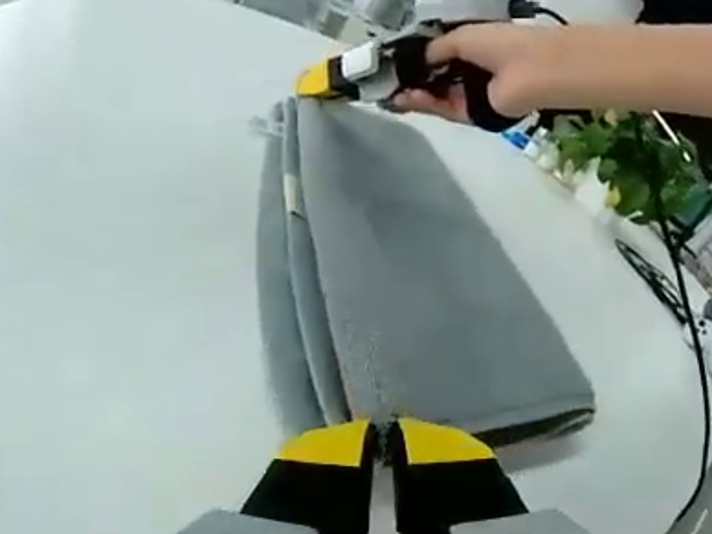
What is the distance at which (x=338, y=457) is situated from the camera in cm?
8.8

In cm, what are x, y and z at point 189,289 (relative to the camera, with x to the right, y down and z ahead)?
(-7.6, 1.1, 16.7)

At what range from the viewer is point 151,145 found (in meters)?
0.229

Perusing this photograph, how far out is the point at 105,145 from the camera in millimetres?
205

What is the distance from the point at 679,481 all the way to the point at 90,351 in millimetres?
402

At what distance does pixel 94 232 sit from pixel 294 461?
14.8 cm

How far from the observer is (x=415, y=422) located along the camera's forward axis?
10.5 centimetres

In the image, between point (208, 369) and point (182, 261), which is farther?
point (182, 261)

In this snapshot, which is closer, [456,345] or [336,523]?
[336,523]

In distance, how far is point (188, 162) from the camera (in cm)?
23.5

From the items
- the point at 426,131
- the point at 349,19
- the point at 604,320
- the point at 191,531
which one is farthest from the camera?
the point at 349,19

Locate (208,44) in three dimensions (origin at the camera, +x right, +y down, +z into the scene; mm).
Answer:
(-214, -301, 449)

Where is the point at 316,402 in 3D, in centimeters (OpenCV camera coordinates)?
(-1.7, 5.5, 15.2)

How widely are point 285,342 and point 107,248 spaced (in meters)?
0.096

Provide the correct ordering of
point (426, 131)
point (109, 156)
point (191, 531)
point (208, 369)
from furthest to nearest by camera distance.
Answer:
point (426, 131) → point (109, 156) → point (208, 369) → point (191, 531)

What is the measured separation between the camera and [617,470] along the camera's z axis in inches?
7.42

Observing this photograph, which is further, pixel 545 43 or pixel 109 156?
pixel 109 156

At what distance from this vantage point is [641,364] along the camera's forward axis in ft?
1.064

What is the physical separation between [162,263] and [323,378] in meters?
0.094

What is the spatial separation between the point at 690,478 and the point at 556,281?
0.255 metres

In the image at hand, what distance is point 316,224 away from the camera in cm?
19.0

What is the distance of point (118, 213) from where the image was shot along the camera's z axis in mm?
175

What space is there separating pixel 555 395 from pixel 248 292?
154mm
